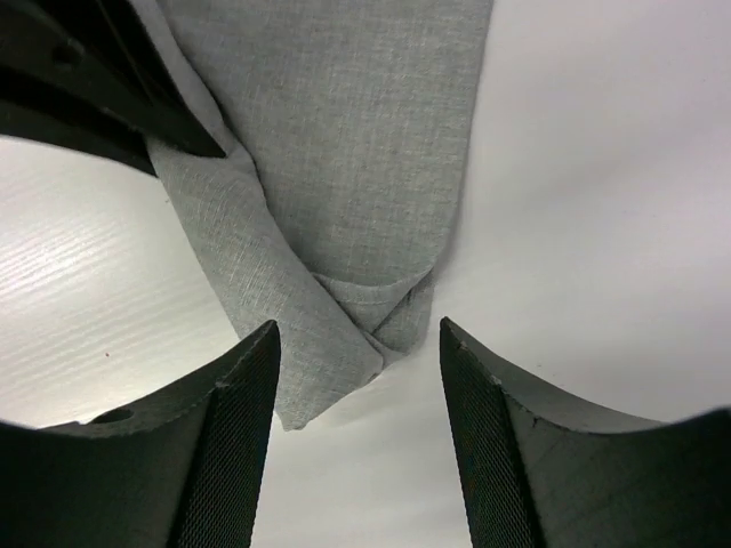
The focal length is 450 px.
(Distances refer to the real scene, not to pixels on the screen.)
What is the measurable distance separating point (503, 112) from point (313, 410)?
16.3cm

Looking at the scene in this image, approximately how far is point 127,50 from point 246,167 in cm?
7.1

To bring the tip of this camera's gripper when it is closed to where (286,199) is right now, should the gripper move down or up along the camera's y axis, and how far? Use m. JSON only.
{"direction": "up", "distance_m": 0.059}

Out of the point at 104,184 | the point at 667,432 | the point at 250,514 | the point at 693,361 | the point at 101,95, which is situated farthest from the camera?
the point at 104,184

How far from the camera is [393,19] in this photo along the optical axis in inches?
8.43

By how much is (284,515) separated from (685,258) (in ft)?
0.77

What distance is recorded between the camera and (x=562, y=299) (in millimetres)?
207

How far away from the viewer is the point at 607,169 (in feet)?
0.66

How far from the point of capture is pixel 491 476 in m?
0.09

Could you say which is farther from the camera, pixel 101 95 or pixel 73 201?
pixel 73 201

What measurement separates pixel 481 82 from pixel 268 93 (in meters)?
0.11

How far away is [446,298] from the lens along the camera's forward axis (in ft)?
0.71

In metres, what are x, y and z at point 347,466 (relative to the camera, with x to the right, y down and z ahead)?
(-0.008, 0.099, 0.231)

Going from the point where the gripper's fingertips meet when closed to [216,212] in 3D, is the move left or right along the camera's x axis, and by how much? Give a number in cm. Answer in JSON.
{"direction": "left", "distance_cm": 6.2}

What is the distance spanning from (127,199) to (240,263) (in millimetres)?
105

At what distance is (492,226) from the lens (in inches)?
8.30

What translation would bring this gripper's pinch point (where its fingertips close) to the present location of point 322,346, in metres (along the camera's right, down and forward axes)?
(-0.016, 0.010, 0.046)

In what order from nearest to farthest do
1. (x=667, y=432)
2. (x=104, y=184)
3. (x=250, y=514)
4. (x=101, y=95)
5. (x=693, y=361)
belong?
1. (x=667, y=432)
2. (x=250, y=514)
3. (x=101, y=95)
4. (x=693, y=361)
5. (x=104, y=184)

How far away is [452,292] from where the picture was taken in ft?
0.71

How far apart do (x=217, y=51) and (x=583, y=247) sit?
207 millimetres

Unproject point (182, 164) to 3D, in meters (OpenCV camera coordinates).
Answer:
(-0.080, -0.049, 0.196)

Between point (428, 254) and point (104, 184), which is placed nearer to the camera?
point (428, 254)

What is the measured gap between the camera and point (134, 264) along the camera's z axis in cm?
24.9

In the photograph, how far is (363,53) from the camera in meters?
0.22

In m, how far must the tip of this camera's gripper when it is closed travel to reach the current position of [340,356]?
0.05

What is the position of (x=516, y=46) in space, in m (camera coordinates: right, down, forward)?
(0.071, -0.106, 0.204)

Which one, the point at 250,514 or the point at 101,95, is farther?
the point at 101,95
